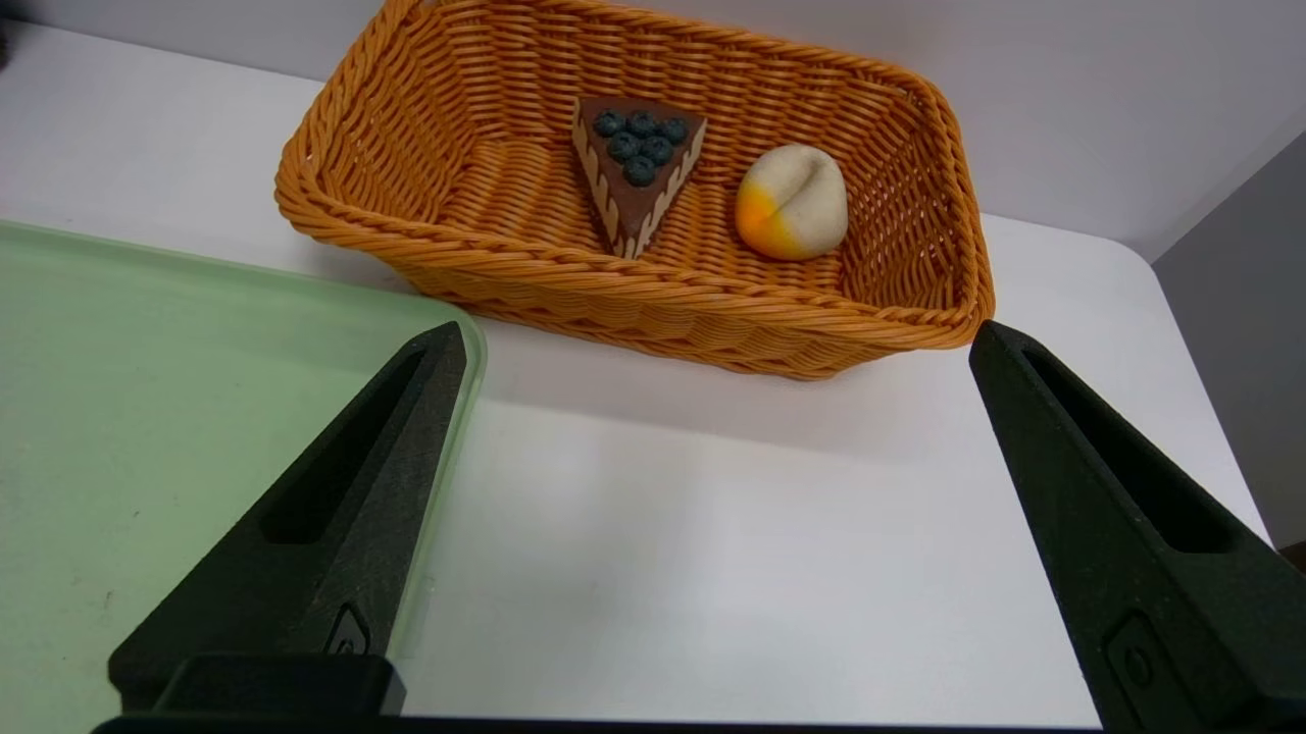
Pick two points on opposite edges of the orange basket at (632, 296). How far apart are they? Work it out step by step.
Real span ≈ 29.7 cm
Edge pixels: (308, 110), (987, 253)
Span in pixels = √((987 - 308)² + (253 - 110)²) = 694 px
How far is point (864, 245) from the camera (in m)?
0.373
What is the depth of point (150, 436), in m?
0.275
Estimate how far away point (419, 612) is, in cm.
25.6
